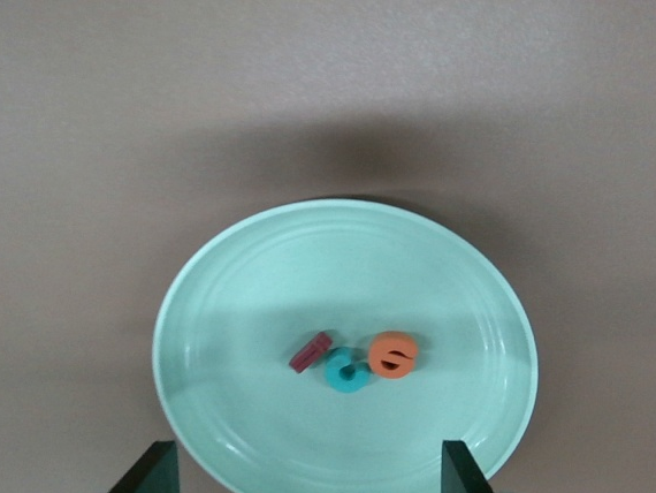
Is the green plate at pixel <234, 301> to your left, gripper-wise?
yes
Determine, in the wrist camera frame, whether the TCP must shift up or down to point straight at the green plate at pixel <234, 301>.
I'd say up.
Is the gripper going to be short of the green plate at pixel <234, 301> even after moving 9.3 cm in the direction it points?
no
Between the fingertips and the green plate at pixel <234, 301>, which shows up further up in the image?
The green plate at pixel <234, 301> is further up in the image.
